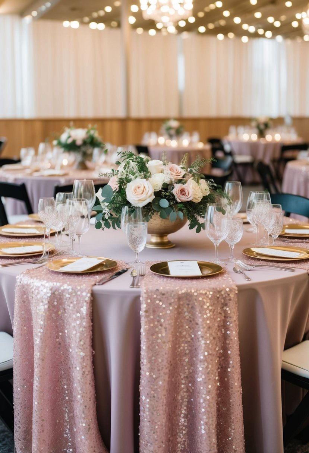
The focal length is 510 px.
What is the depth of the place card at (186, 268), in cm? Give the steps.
Edge pixels: (168, 268), (200, 268)
Real size: about 10.9 cm
Size in pixels = 200 - 168 = 32 px
Distance from the camera = focal length * real size / size in pixels = 510 * 10.9 / 32 = 173.7 cm
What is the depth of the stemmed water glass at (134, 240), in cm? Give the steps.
Edge pixels: (135, 207), (136, 266)
Real size: about 20.4 cm
Size in pixels = sqrt((136 - 135)^2 + (266 - 207)^2) = 59 px
Distance from the camera = focal length * real size / size in pixels = 510 * 20.4 / 59 = 176.3 cm
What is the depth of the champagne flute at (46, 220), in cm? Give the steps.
Edge pixels: (50, 196), (43, 256)
Real size: about 23.3 cm
Size in pixels = sqrt((50 - 43)^2 + (256 - 196)^2) = 60 px
Distance from the camera = focal length * real size / size in pixels = 510 * 23.3 / 60 = 198.1 cm
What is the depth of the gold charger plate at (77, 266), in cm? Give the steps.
Edge pixels: (47, 267), (117, 263)
Real size: about 24.9 cm
Size in pixels = sqrt((117 - 47)^2 + (267 - 263)^2) = 70 px
Distance from the camera = focal length * real size / size in pixels = 510 * 24.9 / 70 = 181.4 cm
